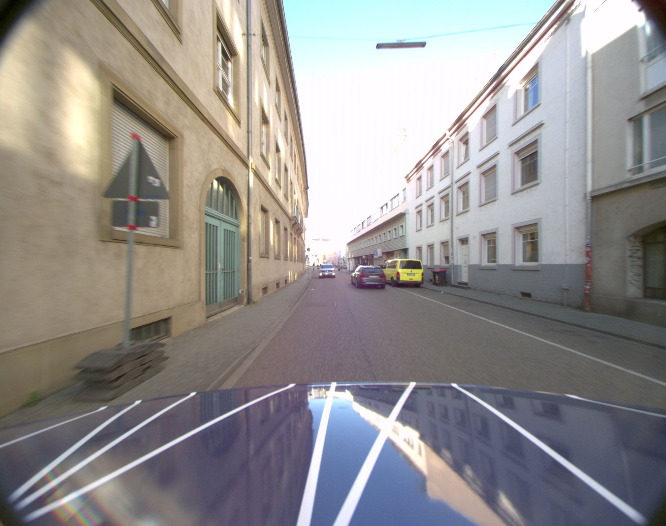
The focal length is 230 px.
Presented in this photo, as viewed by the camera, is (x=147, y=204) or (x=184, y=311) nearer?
(x=147, y=204)

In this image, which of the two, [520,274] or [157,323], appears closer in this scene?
[157,323]

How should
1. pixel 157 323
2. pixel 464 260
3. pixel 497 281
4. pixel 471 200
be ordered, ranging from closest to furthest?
pixel 157 323 < pixel 497 281 < pixel 471 200 < pixel 464 260

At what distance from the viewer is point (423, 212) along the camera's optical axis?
1907 centimetres

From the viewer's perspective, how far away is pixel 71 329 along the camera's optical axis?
2832 mm

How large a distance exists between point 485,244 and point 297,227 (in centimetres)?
1416

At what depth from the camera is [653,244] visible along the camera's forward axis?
584cm

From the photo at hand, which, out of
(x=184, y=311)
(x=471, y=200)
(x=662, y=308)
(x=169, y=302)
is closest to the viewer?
(x=169, y=302)

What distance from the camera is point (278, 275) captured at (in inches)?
528

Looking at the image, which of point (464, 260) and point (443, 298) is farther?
point (464, 260)

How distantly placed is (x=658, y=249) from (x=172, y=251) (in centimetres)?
1107

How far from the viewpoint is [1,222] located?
2.23 m

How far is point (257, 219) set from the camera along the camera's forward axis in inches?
368

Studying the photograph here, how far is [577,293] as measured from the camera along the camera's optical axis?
7217 mm

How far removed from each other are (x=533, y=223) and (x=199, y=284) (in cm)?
1131

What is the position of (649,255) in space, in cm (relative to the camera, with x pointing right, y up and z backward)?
(800, 25, -594)

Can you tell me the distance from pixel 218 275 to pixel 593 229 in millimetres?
10947

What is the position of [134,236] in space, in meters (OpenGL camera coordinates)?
(-2.38, 0.35, -2.79)

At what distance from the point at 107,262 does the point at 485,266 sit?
13853 mm

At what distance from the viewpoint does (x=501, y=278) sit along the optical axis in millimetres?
10401

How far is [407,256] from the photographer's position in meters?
23.3

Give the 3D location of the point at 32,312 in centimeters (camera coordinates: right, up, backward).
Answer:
(-317, -49, -246)

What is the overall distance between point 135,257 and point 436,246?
16971 mm
